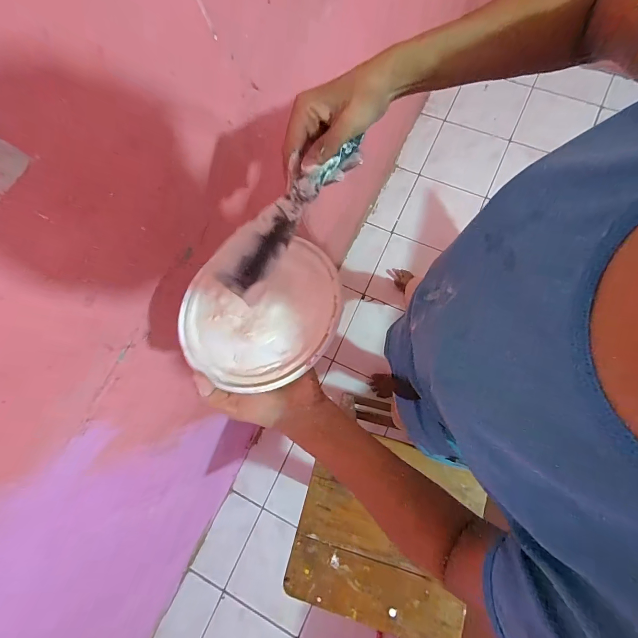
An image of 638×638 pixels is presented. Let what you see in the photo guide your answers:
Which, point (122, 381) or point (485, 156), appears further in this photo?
point (485, 156)

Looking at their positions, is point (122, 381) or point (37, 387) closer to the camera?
point (37, 387)

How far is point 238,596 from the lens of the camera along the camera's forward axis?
4.257ft

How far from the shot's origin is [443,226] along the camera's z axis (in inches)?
57.45

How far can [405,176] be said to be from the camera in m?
1.52

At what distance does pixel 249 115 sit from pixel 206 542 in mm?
1473

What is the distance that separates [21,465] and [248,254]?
1.301ft

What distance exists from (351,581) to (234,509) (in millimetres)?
923

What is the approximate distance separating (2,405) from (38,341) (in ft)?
0.24

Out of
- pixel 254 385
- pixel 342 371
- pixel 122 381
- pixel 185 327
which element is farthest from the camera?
pixel 342 371

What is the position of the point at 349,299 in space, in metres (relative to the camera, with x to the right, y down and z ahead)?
(0.137, -0.089, 1.485)

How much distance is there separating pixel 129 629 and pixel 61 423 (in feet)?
4.49

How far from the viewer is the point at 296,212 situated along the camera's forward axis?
312 millimetres

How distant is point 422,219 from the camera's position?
147.8 centimetres

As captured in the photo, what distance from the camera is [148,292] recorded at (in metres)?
0.50

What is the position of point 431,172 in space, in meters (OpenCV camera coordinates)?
(0.509, -0.660, 1.503)

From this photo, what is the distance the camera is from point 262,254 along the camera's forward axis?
302 millimetres

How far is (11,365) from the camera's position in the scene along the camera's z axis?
381 millimetres

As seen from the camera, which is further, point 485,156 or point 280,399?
point 485,156

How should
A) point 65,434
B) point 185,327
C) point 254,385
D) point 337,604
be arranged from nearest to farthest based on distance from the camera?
point 254,385 < point 185,327 < point 65,434 < point 337,604

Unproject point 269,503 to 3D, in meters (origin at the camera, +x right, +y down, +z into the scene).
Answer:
(-0.197, 0.755, 1.432)

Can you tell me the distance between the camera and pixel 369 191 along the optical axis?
5.567ft

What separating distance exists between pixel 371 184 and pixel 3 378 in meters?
1.62
